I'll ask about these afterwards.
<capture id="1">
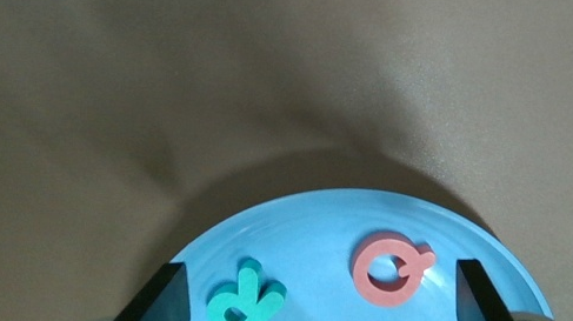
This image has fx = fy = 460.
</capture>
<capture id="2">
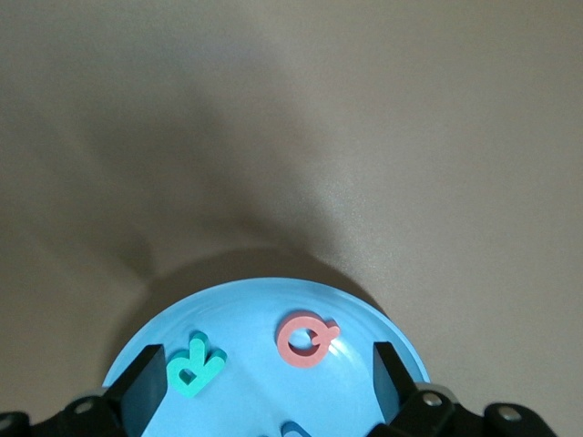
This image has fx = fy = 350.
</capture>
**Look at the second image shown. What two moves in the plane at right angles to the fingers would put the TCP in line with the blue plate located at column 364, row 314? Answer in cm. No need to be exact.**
Right 5 cm / up 0 cm

